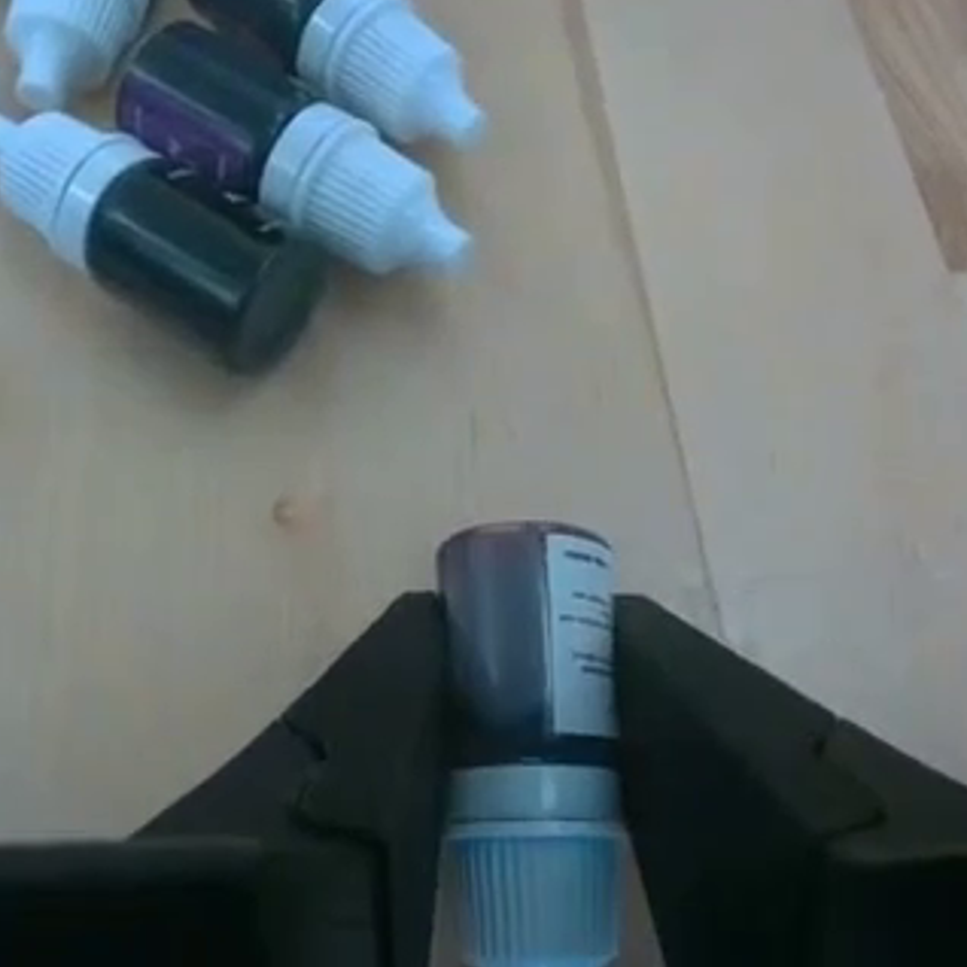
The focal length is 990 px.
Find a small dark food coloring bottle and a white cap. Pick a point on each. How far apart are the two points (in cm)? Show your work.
Small dark food coloring bottle: at (126, 211), depth ≈ 11.3 cm
White cap: at (375, 59), depth ≈ 12.8 cm
Gap across the image ≈ 3.6 cm
Depth gap = 12.8 - 11.3 = 1.5 cm
Total distance = √(gap across the image² + depth gap²) = √(3.6² + 1.5²) = 3.9 cm
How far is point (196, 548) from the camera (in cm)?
11.5
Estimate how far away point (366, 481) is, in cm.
12.0
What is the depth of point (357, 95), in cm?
13.0
